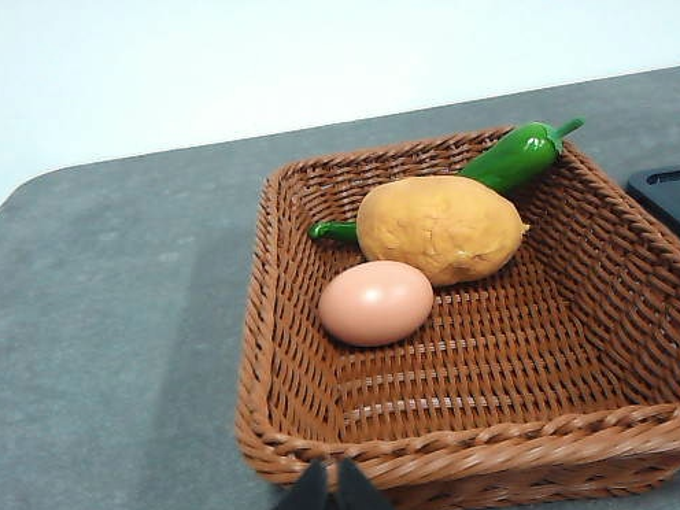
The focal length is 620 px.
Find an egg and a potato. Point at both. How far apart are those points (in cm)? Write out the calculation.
Egg: pixel (376, 302), depth ≈ 31.0 cm
Potato: pixel (442, 226), depth ≈ 33.3 cm
Difference across the image ≈ 5.5 cm
Depth difference = 33.3 - 31.0 = 2.3 cm
Distance = sqrt(difference across the image^2 + depth difference^2) = sqrt(5.5^2 + 2.3^2) = 6.0 cm
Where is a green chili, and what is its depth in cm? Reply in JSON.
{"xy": [507, 155], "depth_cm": 38.2}
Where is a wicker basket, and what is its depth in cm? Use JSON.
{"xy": [296, 411], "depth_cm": 25.6}
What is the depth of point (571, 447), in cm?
19.4
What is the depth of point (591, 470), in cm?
22.5
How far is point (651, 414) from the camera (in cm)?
19.6
